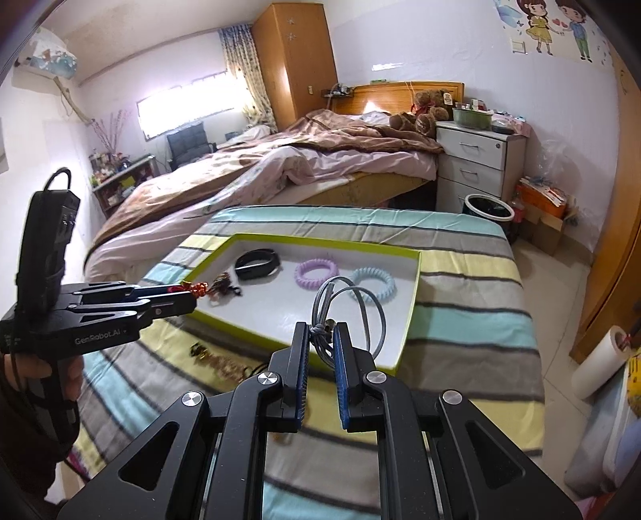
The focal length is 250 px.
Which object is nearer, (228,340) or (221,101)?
(228,340)

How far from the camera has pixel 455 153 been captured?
978 millimetres

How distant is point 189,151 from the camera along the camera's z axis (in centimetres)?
219.3

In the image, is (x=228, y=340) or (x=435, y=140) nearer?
(x=228, y=340)

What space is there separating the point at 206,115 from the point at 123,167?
1.112m

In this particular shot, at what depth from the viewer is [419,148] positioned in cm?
103.6

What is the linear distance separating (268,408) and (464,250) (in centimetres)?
32.0

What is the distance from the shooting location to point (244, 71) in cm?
206.9

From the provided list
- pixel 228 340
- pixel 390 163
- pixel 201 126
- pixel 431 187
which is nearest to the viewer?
pixel 228 340

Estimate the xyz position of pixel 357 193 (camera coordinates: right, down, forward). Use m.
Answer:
(0.167, -0.317, 1.005)

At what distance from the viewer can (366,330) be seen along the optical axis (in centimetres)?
22.8

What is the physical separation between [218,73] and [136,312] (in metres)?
3.179

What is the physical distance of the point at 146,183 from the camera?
1.521m

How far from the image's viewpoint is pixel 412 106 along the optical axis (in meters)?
1.341

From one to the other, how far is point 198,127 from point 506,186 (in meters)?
2.805

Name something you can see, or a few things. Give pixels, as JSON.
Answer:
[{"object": "grey cord bracelet", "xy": [348, 308]}]

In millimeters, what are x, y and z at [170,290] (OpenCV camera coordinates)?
(-135, 20, 194)

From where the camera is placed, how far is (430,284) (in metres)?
0.262
